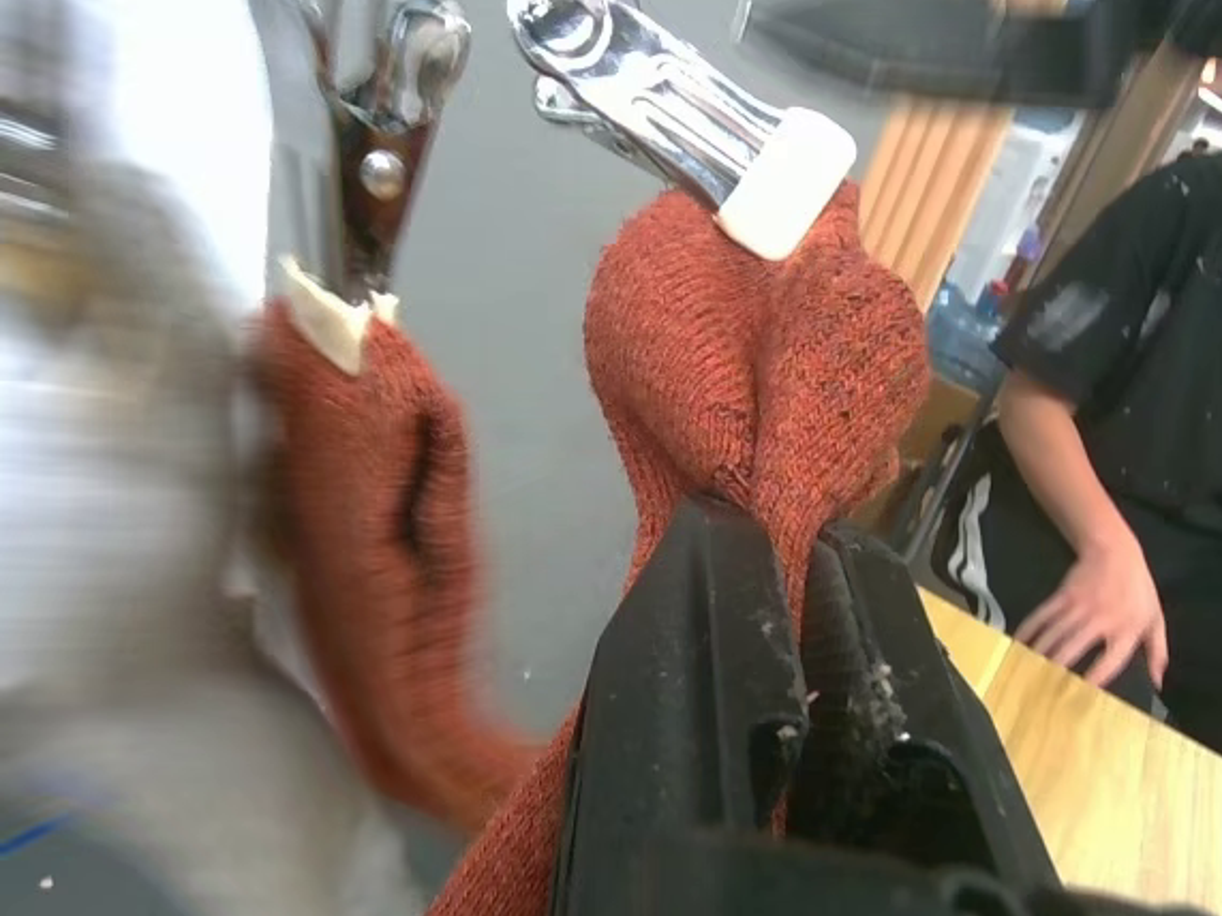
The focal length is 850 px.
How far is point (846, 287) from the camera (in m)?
0.10
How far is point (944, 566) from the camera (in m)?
1.00
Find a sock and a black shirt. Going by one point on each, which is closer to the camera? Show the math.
Sock: at (758, 386), depth ≈ 9.8 cm
Black shirt: at (1201, 328), depth ≈ 86.1 cm
Compare the depths: 9.8 < 86.1
Closer to the camera: sock
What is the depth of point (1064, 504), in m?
0.88
